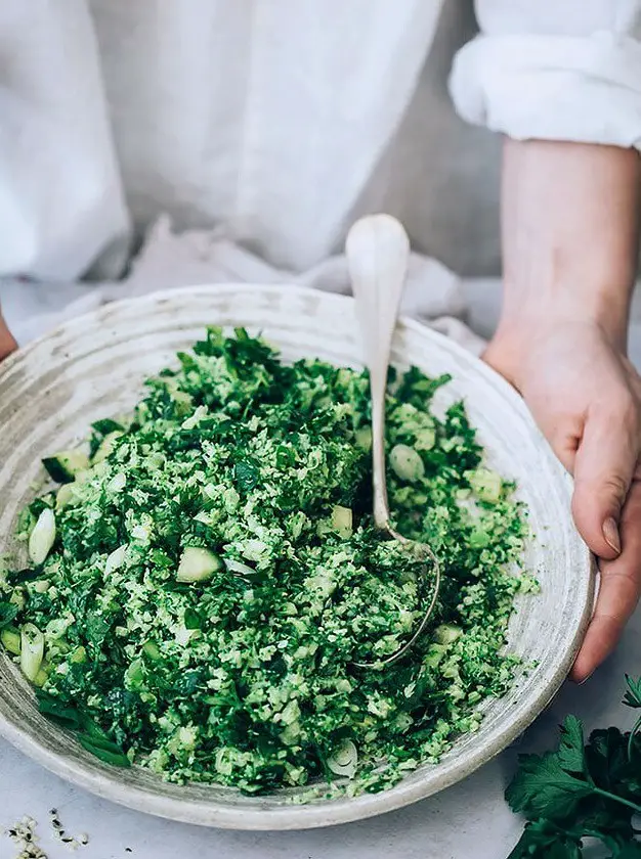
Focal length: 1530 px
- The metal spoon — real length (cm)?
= 19.5
